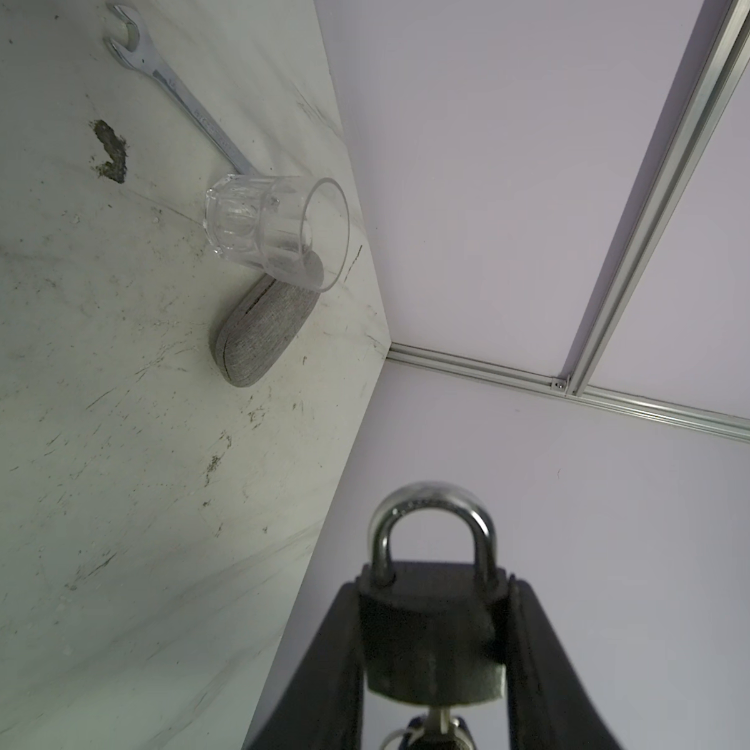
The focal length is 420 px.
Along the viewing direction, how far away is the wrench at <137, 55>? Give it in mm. Its depth is about 251 mm.
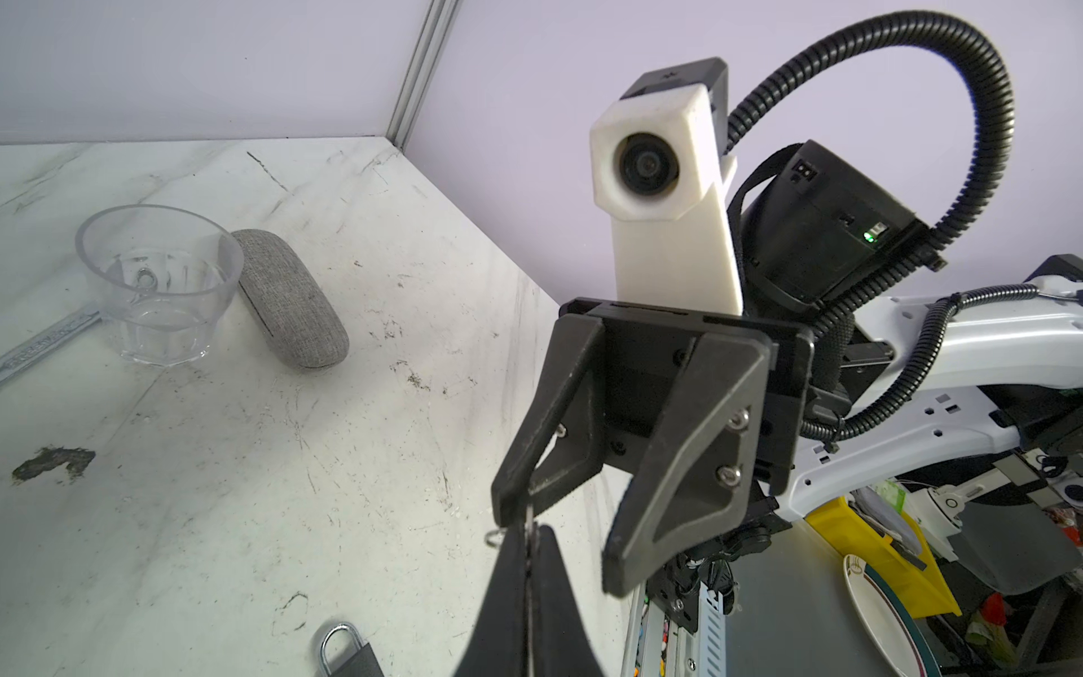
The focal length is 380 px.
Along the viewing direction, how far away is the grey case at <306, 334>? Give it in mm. Its depth is about 346 mm.
